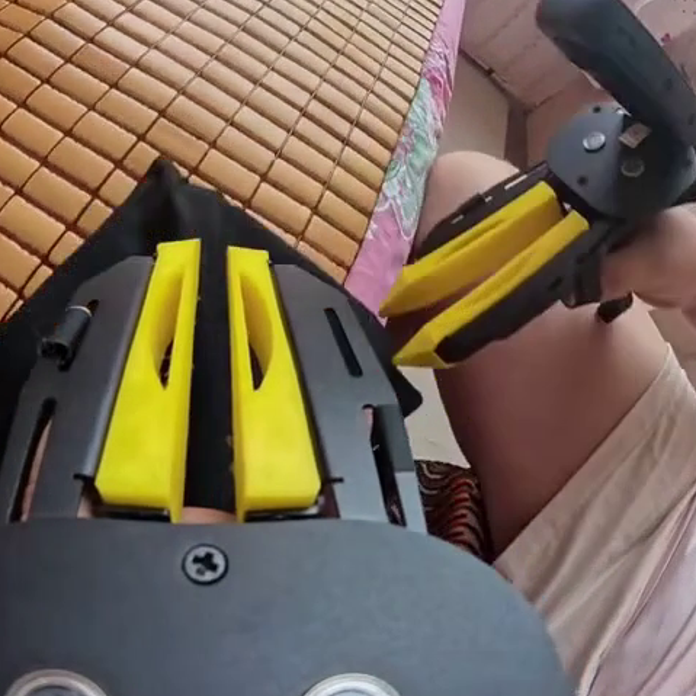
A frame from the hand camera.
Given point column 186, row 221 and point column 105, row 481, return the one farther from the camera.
Point column 186, row 221
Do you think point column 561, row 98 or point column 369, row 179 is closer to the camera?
Point column 369, row 179
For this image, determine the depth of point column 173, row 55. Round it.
23 cm
